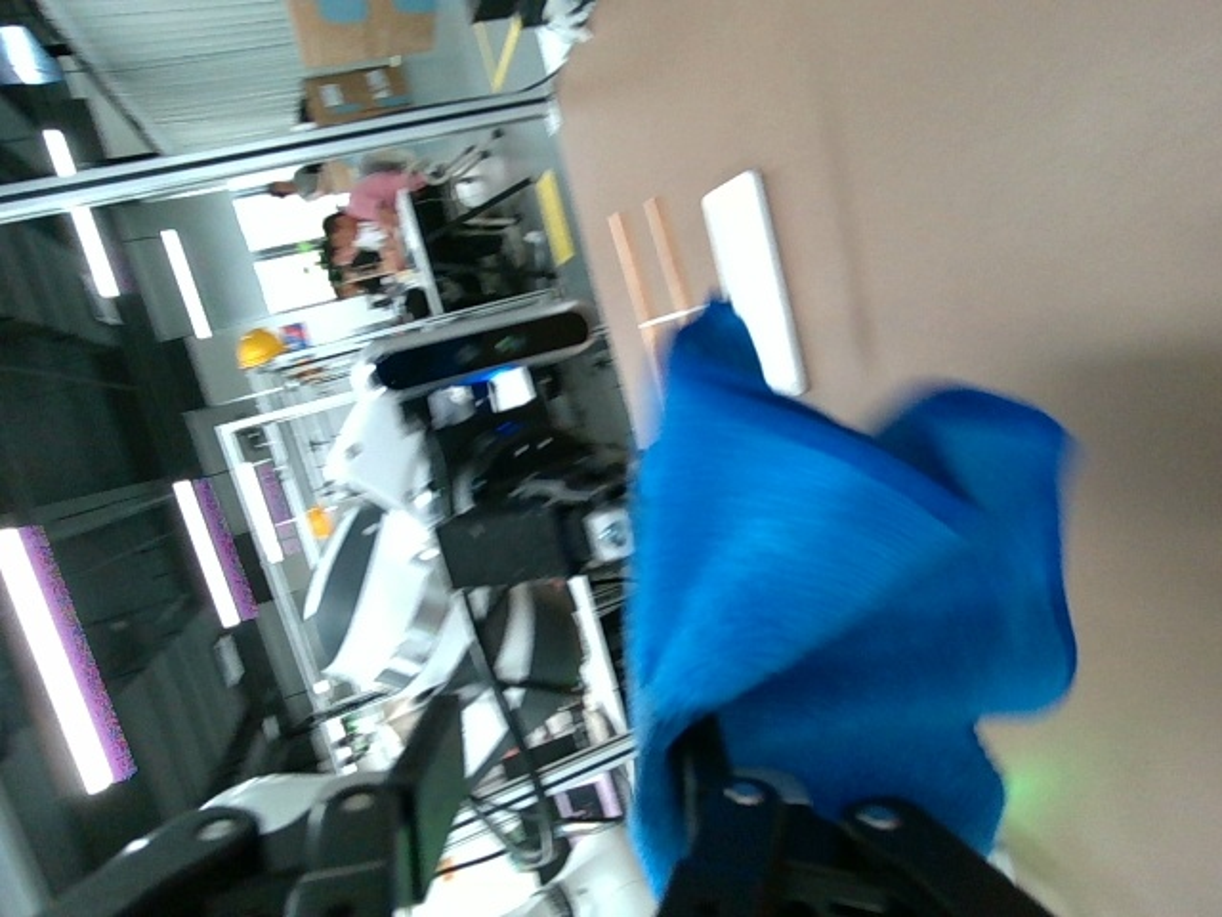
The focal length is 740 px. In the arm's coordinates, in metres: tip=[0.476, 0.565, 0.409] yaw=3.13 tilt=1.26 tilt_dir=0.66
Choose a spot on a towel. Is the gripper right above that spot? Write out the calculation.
Towel: pixel (842, 575)
Spot straight below the gripper: right of the image
Offset right in the image ≈ 0.013 m (as if seen from straight overhead; perspective puts the point's pixel left of the landing spot)
Offset up in the image ≈ 0.044 m
Image right, in the arm's axes = (cos(yaw), sin(yaw)) = (cos(3.13), sin(3.13)) = (-1.000, 0.012)
Image up, in the arm's axes = (-sin(yaw), cos(yaw)) = (-0.012, -1.000)
Move = offset right × image right + offset up × image up = 0.013 × (-1.000, 0.012) + 0.044 × (-0.012, -1.000) = (-0.014, -0.044) m
Target = tip + move = (0.476, 0.565) + (-0.014, -0.044) = (0.462, 0.521) m
Distance to move = √((-0.014)² + (-0.044)²) = 0.046 m
Lined up (within 0.02 m)? 0.046 ≥ 0.02, so no
